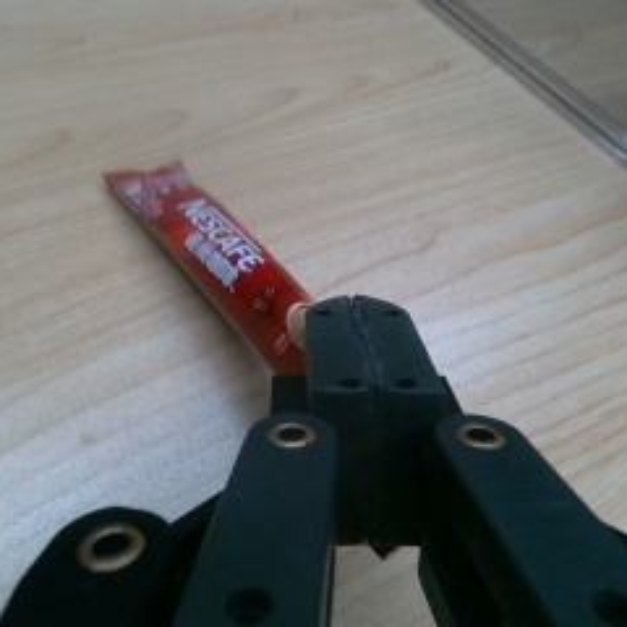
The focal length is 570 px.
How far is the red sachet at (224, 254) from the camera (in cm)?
15.0
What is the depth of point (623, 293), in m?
0.184
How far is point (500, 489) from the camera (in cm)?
6.3
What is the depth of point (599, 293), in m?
0.182
